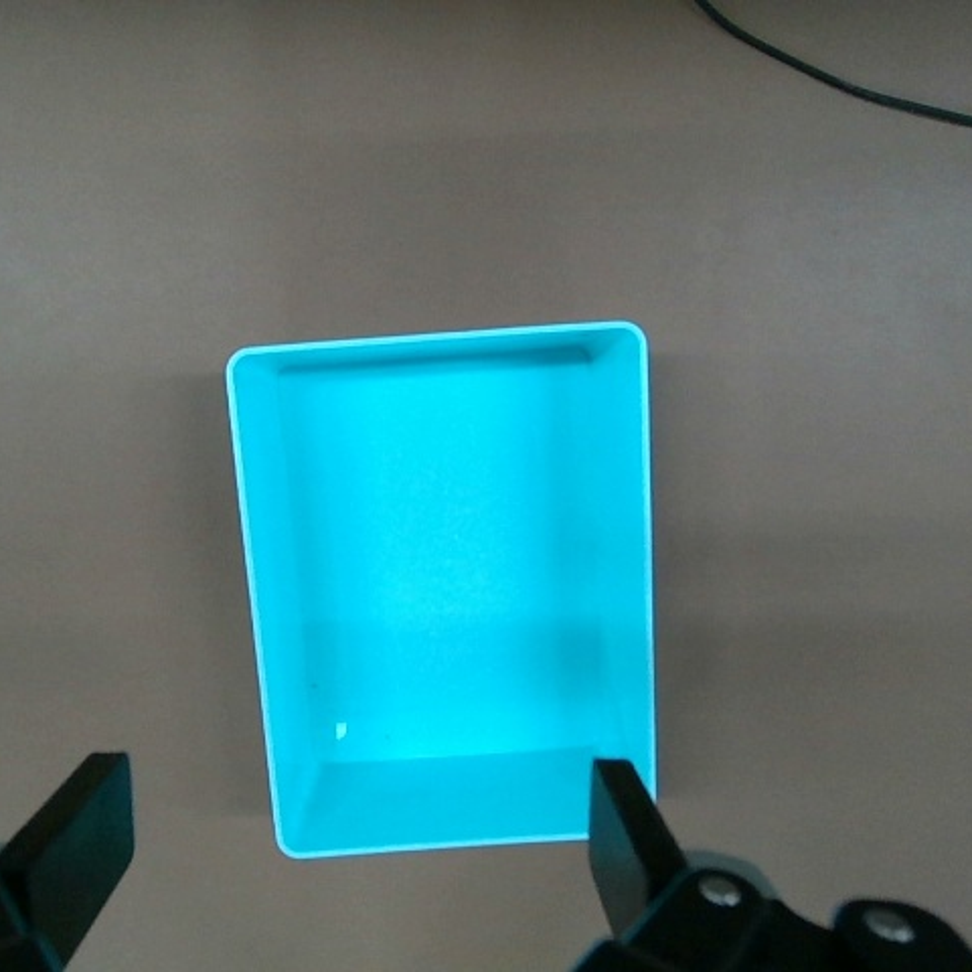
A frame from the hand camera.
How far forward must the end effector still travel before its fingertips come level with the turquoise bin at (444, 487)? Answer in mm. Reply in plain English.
The turquoise bin at (444, 487) lies ahead of the gripper tips, along the gripper axis, by 398 mm.
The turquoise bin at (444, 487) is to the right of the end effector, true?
yes
